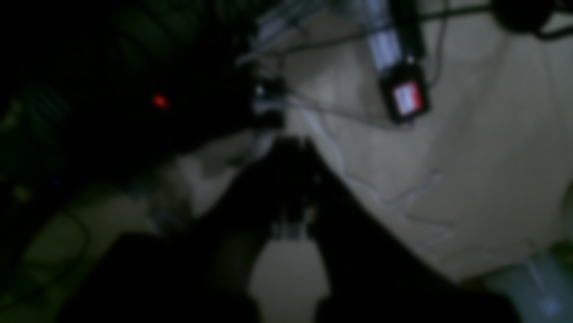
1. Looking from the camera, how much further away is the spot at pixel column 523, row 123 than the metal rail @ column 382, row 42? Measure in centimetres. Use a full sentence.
The spot at pixel column 523, row 123 is farther from the camera than the metal rail @ column 382, row 42 by 15.6 cm.
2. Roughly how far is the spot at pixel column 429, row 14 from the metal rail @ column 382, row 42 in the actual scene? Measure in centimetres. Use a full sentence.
The metal rail @ column 382, row 42 lies at a distance from the spot at pixel column 429, row 14 of about 13.5 cm.
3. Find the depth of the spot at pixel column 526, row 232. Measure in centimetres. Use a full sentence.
The spot at pixel column 526, row 232 lies at roughly 98.4 cm from the camera.
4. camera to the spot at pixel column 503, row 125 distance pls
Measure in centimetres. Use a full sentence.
The camera is separated from the spot at pixel column 503, row 125 by 70.7 cm.
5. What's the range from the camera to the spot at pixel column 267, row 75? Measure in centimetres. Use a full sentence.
The camera sees the spot at pixel column 267, row 75 at a depth of 61.0 cm.
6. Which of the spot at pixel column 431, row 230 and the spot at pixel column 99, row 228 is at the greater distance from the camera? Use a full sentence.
For the spot at pixel column 431, row 230 versus the spot at pixel column 99, row 228, the deeper object is the spot at pixel column 431, row 230.
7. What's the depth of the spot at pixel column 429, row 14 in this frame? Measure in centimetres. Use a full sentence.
Relative to the camera, the spot at pixel column 429, row 14 sits at a depth of 55.5 cm.
